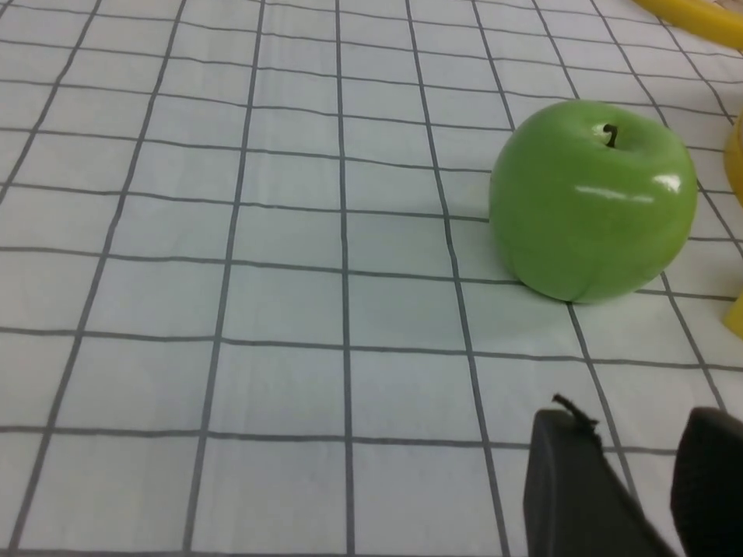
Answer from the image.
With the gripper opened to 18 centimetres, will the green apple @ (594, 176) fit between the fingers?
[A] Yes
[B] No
A
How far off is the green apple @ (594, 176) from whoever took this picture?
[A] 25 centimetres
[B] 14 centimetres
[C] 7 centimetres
A
